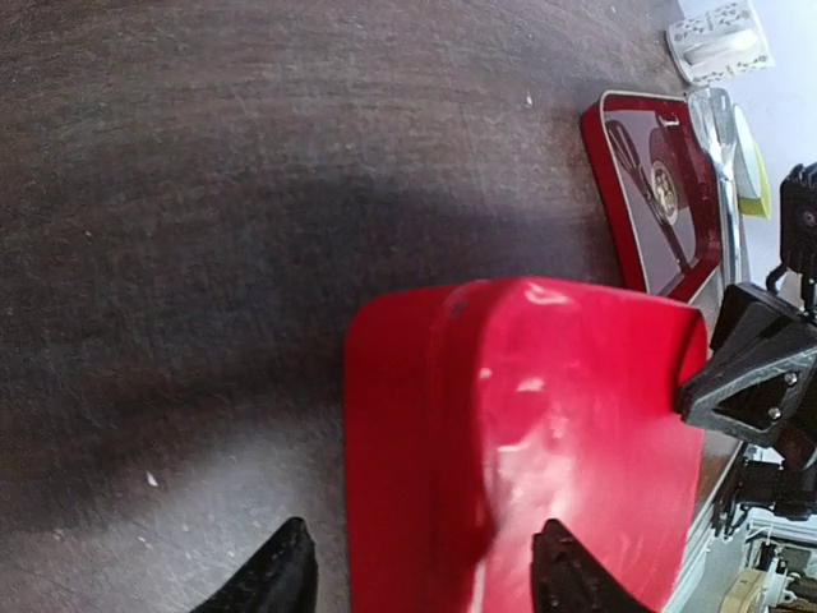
- the dark red tray at pixel <682, 217> in-plane end effector correction: 23.9 centimeters right and 3.3 centimeters up.
- fingertips to the dark red tray at pixel <682, 217> along approach axis: 28.7 centimeters.
